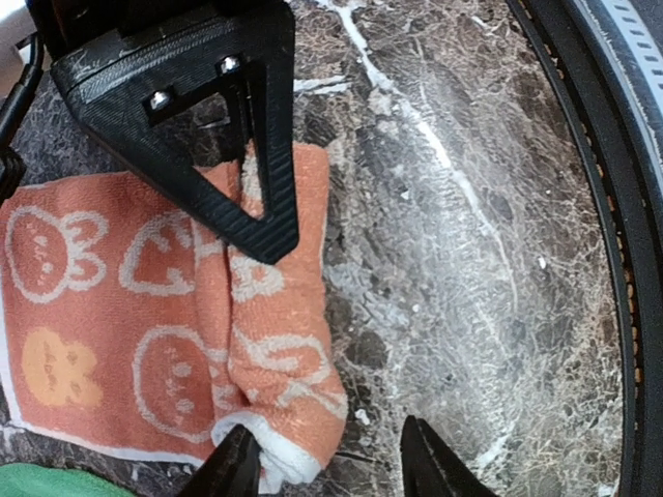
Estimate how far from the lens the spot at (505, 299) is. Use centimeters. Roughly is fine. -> Close to 14 centimeters.
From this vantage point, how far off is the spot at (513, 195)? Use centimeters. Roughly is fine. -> Its depth is about 14 centimeters.
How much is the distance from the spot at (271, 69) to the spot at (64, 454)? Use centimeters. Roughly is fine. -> Around 22 centimeters, point to point.
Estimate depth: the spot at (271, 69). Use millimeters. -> Close to 90 millimeters.
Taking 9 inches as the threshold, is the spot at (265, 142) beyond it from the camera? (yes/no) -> No
